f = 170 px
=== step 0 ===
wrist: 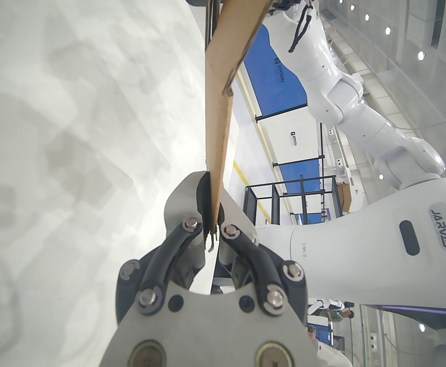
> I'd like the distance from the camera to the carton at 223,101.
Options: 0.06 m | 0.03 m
0.06 m
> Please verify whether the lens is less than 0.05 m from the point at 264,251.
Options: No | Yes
No
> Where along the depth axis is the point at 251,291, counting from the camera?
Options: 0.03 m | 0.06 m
0.06 m
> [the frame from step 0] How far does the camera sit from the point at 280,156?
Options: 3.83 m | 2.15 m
3.83 m
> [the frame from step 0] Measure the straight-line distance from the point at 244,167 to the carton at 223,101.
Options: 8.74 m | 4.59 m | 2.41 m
2.41 m
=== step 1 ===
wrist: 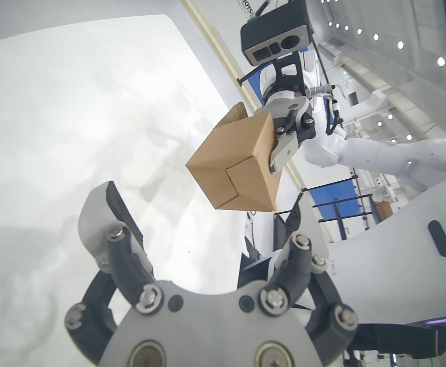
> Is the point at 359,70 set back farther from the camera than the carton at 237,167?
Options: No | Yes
Yes
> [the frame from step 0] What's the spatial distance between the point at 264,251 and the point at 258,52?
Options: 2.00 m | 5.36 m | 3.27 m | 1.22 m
3.27 m
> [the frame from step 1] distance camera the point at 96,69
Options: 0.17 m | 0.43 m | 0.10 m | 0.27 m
0.27 m
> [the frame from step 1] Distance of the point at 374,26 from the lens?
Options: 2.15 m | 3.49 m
3.49 m
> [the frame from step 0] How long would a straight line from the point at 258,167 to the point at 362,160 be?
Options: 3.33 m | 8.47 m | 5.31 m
3.33 m
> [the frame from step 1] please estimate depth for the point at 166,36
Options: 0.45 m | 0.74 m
0.45 m
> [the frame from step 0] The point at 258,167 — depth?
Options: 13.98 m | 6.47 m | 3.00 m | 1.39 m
3.00 m
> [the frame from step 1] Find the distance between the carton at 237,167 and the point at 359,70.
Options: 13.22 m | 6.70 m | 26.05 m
6.70 m
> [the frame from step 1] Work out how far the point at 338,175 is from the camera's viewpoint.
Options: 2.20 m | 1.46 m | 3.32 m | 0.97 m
3.32 m
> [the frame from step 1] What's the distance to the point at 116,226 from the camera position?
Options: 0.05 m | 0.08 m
0.08 m
